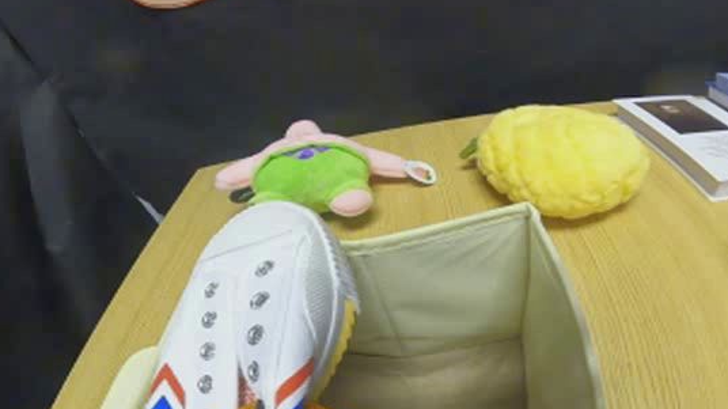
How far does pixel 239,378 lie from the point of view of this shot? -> about 13 centimetres
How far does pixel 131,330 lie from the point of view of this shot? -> about 40 centimetres
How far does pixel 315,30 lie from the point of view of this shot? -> about 71 centimetres
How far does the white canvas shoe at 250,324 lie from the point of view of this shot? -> about 14 centimetres
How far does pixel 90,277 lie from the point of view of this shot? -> about 85 centimetres
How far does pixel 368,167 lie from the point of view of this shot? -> about 50 centimetres
